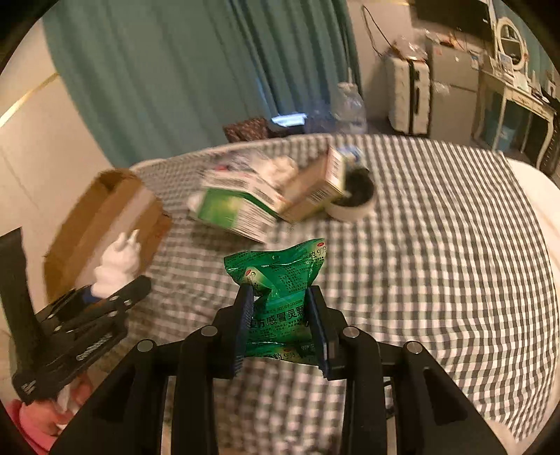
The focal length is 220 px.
Where would the green packet be in the camera's coordinate system (x right, y up, z backward)? Give x, y, z in centimeters.
(-0.1, -2.2, -10.8)
